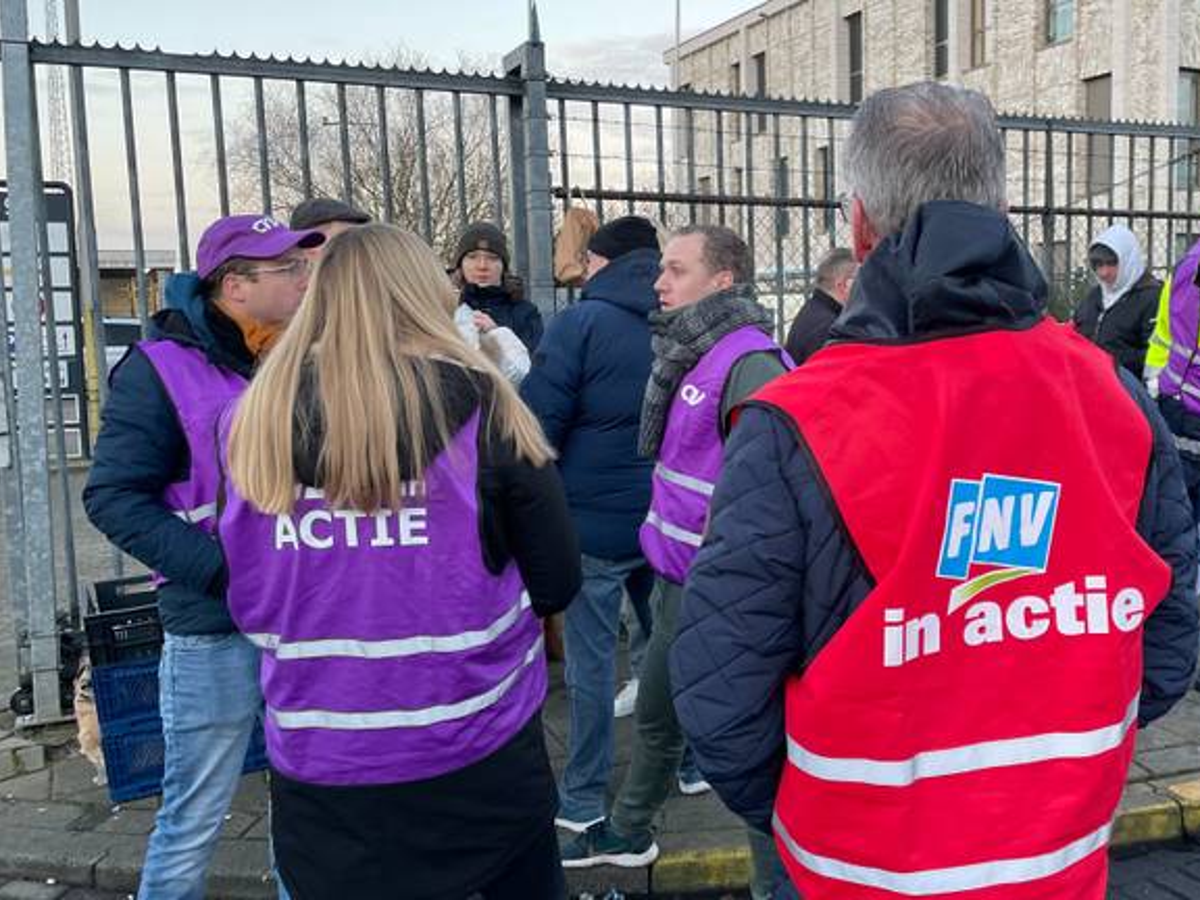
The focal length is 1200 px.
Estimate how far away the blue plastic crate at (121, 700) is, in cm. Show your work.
Edge pixels: (130, 661), (129, 728)
True span ≈ 21.7 cm
Span in the image = sqrt((130 - 129)^2 + (728 - 661)^2) = 67 px
Distance = focal length * true span / span in the image = 1200 * 21.7 / 67 = 388.7 cm
